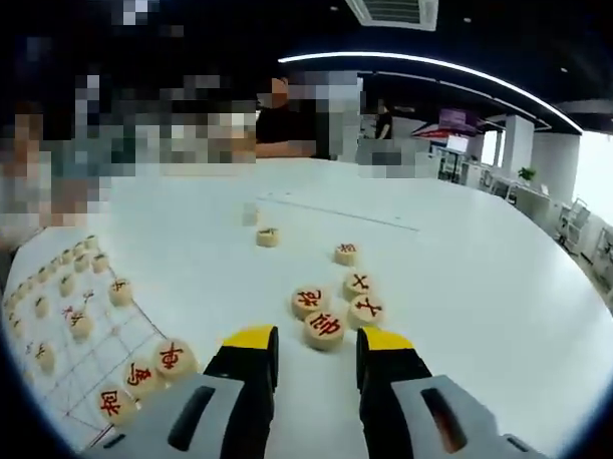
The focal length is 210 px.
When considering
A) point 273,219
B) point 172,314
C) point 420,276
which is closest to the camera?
point 172,314

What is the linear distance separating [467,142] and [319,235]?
121.03 inches

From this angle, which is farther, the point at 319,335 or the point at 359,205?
the point at 359,205

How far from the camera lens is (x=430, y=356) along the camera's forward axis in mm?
102

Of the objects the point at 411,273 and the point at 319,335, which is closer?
the point at 319,335

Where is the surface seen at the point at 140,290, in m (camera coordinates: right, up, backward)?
(-0.153, -0.055, -0.144)

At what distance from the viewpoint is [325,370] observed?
10.2 centimetres

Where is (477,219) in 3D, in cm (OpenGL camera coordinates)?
(34.6, 1.9, -32.7)

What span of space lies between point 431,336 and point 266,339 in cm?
11.4

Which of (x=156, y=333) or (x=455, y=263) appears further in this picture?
(x=455, y=263)

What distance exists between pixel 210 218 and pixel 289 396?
265 mm

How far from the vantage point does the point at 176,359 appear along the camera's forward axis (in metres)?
0.087

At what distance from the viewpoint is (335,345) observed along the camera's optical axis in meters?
0.115

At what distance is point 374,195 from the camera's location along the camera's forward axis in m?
0.418

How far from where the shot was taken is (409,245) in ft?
0.777

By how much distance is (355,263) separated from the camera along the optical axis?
0.661 ft

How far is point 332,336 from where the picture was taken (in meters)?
0.113

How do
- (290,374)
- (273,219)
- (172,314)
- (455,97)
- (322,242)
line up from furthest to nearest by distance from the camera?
(455,97) > (273,219) > (322,242) > (172,314) > (290,374)

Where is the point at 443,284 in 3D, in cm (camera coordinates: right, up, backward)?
(13.1, -5.3, -16.7)

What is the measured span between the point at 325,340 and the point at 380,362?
4.6 centimetres

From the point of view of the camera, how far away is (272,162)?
777mm

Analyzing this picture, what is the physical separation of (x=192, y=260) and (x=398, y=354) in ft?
0.659

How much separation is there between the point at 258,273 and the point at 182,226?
0.160m
